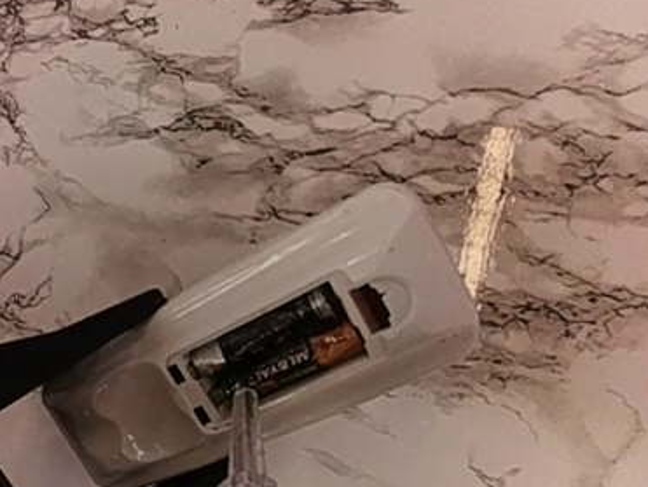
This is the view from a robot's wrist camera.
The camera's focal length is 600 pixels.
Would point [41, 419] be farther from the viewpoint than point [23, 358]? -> yes
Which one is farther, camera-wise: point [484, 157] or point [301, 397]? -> point [484, 157]
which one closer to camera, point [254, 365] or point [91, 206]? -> point [254, 365]
